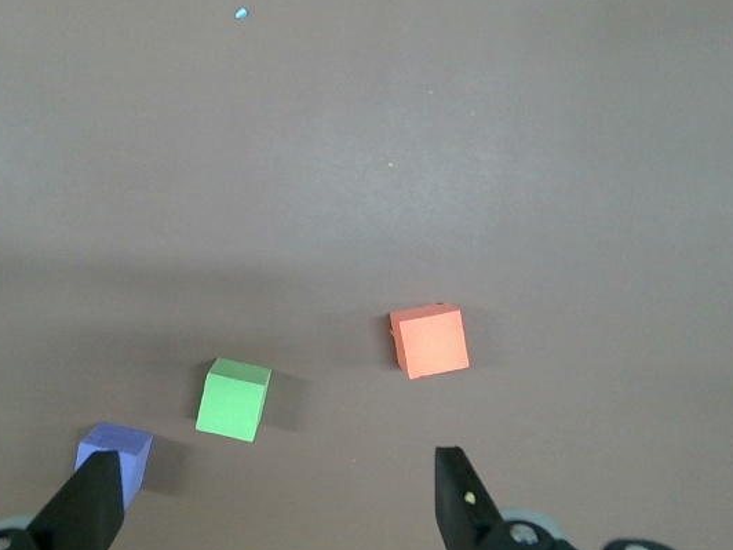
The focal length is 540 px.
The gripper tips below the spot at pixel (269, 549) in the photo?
No.
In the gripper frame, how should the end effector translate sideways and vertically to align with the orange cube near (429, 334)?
The gripper should go 12.6cm right and 5.2cm down.
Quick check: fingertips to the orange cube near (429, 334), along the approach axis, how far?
Around 35.1cm to go.
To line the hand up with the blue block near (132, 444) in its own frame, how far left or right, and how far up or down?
Move 17.5cm left and 17.5cm down.
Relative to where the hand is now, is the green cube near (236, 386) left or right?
I'm going with left.
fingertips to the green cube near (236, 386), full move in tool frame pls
Move 6.3cm left, 10.5cm down and 35.3cm forward.
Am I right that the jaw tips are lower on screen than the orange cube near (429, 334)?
Yes.
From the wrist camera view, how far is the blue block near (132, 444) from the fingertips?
Close to 44.8cm.
